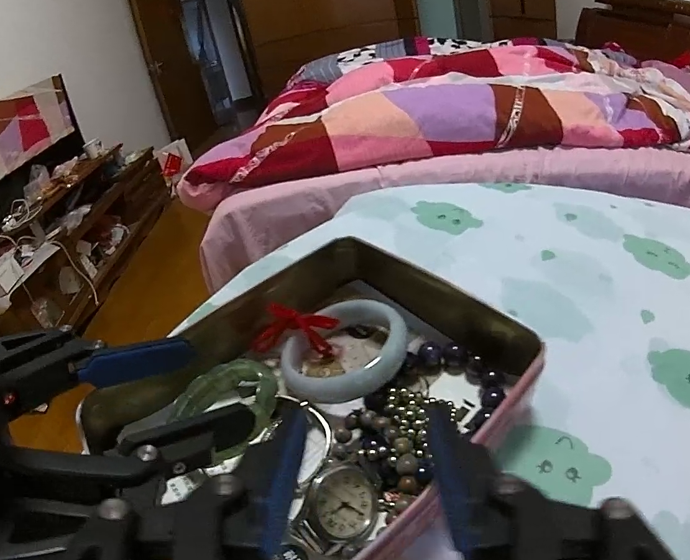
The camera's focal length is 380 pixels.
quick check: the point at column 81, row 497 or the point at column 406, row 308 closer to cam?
the point at column 81, row 497
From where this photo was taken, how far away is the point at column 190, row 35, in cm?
about 318.6 cm
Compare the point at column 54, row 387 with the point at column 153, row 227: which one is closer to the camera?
the point at column 54, row 387
